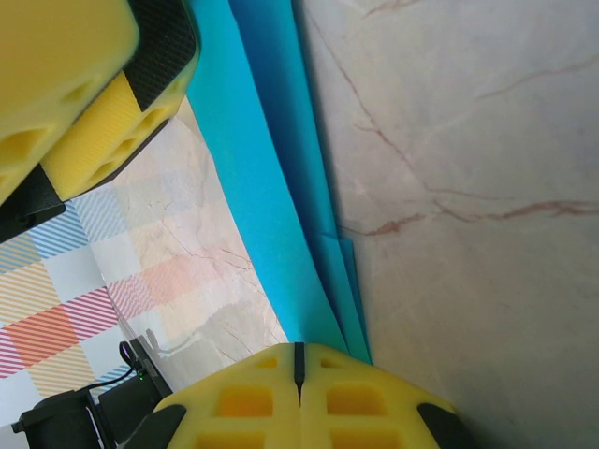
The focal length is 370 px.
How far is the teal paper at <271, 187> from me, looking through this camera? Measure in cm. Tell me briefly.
7.9 cm from the camera.

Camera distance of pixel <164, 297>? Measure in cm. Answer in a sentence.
The camera is 23.7 cm from pixel <164, 297>.

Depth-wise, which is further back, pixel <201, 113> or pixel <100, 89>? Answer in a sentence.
That would be pixel <201, 113>.

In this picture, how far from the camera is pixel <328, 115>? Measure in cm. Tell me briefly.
Somewhere near 6.1 cm.

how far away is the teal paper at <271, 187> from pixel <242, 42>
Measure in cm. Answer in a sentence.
They're about 2.9 cm apart.

